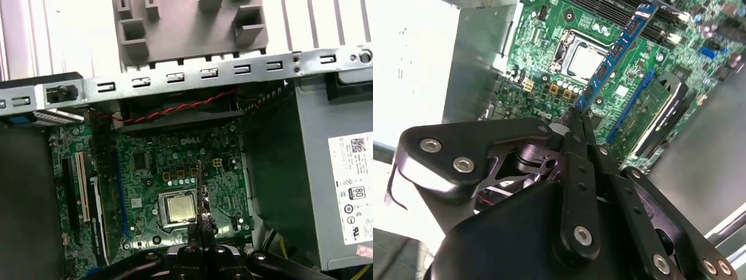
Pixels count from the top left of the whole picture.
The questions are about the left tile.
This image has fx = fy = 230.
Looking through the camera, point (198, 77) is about 0.149 meters away.
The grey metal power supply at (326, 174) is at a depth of 0.166 meters.
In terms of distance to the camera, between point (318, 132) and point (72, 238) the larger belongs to point (72, 238).
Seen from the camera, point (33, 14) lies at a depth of 0.313 meters.
